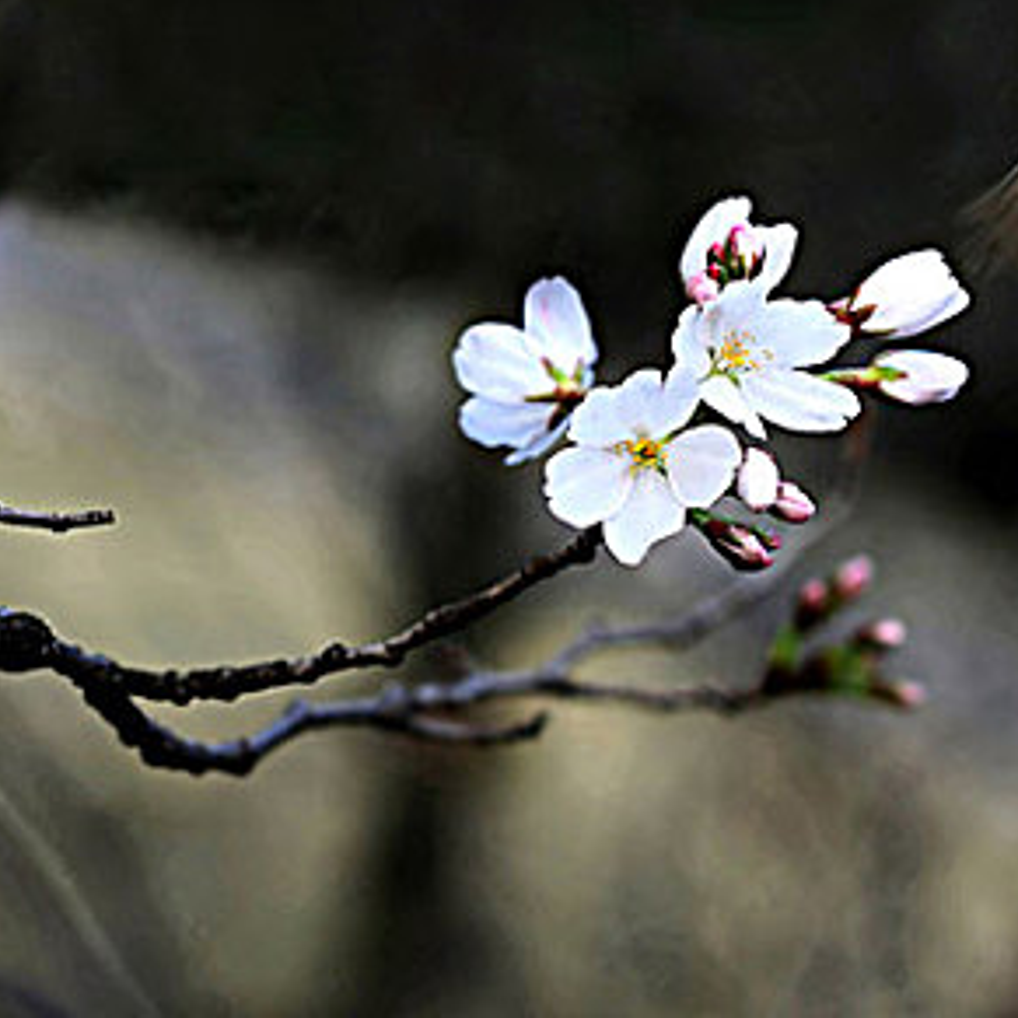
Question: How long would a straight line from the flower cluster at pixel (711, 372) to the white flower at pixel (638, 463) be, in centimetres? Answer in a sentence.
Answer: Measured in 3D, the distance from the flower cluster at pixel (711, 372) to the white flower at pixel (638, 463) is 3.5 centimetres.

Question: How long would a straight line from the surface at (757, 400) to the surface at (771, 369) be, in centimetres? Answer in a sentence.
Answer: Measured in 3D, the distance from the surface at (757, 400) to the surface at (771, 369) is 1.1 centimetres.

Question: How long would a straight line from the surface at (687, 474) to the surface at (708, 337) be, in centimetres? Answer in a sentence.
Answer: Measured in 3D, the distance from the surface at (687, 474) to the surface at (708, 337) is 3.6 centimetres.

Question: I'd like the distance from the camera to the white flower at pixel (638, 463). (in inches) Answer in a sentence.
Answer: Looking through the camera, the white flower at pixel (638, 463) is about 24.4 inches away.

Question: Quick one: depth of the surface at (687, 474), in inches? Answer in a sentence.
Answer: In camera coordinates, the surface at (687, 474) has a depth of 24.1 inches.

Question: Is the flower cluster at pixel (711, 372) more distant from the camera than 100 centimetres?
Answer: no

